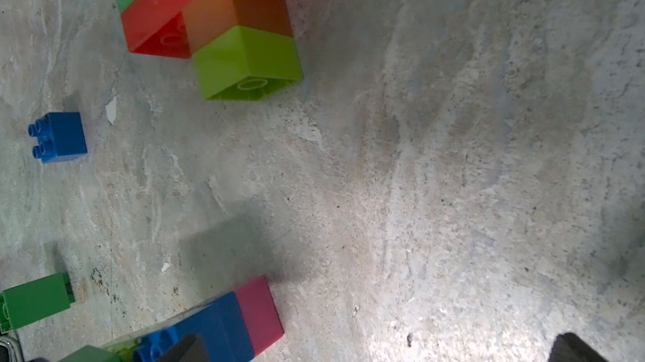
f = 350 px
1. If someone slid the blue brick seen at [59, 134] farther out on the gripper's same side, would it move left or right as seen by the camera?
Left.
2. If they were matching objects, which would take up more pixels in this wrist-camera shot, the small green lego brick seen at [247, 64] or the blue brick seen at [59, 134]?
The small green lego brick.
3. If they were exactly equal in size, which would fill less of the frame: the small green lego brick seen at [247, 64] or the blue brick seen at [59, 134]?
The blue brick.
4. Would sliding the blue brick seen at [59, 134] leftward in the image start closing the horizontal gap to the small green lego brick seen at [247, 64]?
No.
